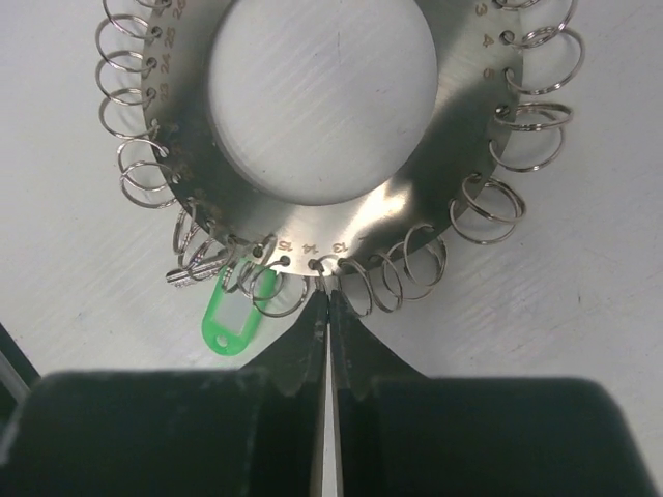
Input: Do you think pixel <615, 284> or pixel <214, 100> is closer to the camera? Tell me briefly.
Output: pixel <615, 284>
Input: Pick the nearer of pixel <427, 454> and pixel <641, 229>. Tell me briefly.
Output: It's pixel <427, 454>.
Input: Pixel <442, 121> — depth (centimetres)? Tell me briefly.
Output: 13.9 cm or so.
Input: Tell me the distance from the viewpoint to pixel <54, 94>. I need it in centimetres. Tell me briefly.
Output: Its depth is about 17.5 cm.
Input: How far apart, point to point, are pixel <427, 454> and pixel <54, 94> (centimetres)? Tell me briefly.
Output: It comes to 21.2 cm.
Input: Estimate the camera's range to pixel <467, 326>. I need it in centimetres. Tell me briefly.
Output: The depth is 15.2 cm.
